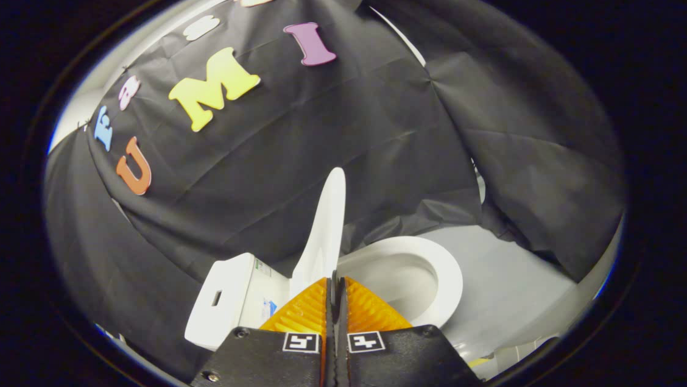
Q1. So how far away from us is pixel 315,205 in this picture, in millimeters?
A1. It's 1004 millimeters away.

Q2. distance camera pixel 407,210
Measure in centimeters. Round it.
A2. Its depth is about 108 centimeters.

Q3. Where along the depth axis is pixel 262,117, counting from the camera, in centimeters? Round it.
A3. The depth is 74 centimeters.

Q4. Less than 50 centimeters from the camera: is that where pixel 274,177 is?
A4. Nope

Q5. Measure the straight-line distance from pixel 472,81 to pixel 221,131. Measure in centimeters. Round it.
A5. Somewhere around 104 centimeters.

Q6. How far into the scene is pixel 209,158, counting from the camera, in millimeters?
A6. 763 millimeters.

